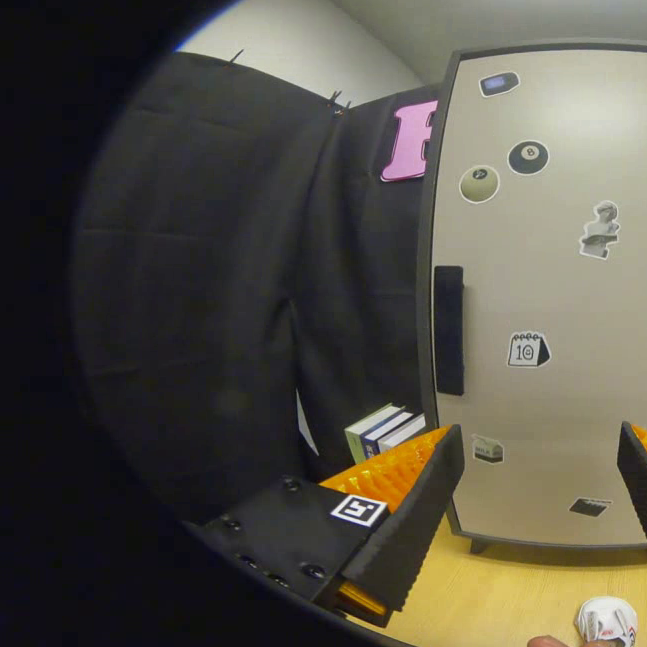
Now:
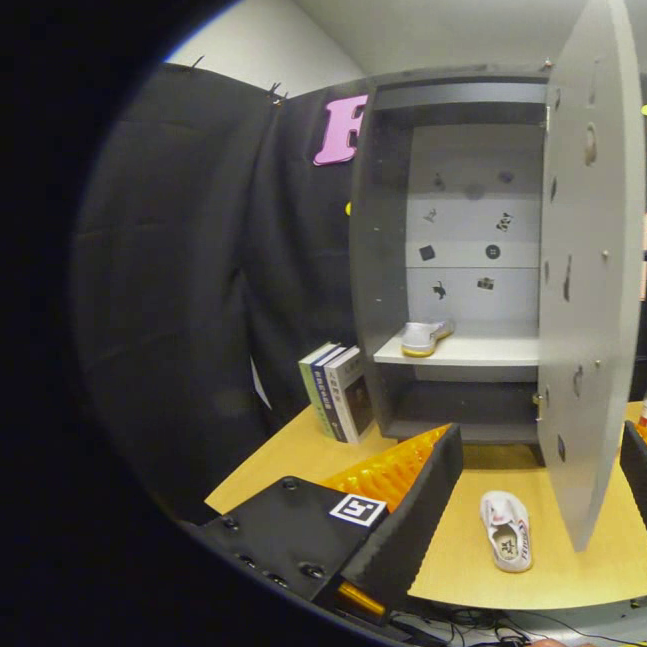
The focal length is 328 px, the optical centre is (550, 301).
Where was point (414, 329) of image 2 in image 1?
moved
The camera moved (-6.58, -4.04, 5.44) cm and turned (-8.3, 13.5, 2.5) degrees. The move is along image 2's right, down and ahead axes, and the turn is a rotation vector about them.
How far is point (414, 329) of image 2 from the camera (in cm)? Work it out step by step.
Same point in image 1: it moved, so can't triangulate
Depth by eye: about 19.0 cm
